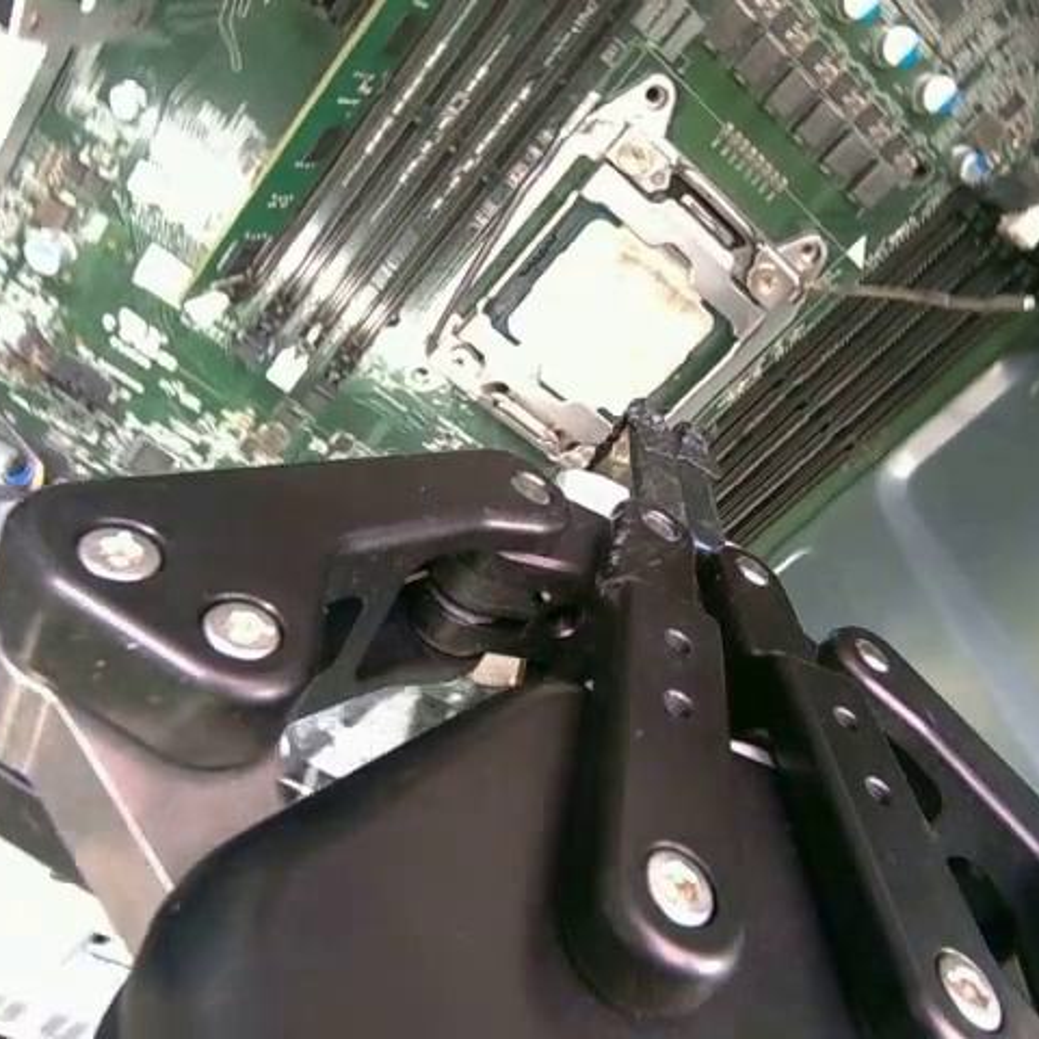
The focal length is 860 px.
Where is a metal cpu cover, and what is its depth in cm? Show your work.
Position in the image: (646, 280)
Endpoints: (490, 406), (718, 191)
Size in the image = sqrt((718 - 490)^2 + (406 - 191)^2) = 313 px
Physical size: about 8.2 cm
Depth = focal length * physical size / size in the image = 860 * 8.2 / 313 = 22.5 cm
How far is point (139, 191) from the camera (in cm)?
21.0
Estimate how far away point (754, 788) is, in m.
0.087
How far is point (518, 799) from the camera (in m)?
0.071
